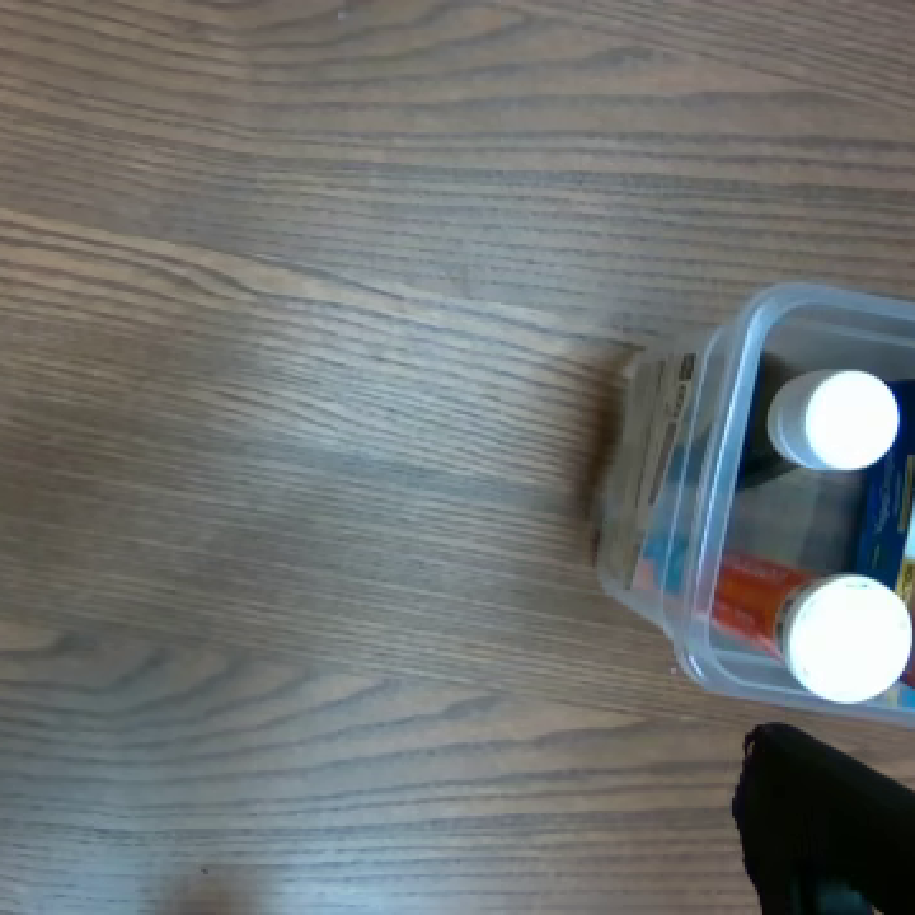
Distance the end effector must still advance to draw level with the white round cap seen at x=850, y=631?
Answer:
10.5 centimetres
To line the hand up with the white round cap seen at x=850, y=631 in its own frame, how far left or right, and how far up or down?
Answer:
right 13.5 centimetres / down 6.4 centimetres
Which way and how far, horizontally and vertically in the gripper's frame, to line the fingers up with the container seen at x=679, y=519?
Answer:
right 10.9 centimetres / down 6.2 centimetres
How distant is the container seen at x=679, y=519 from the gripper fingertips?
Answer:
20.3 centimetres
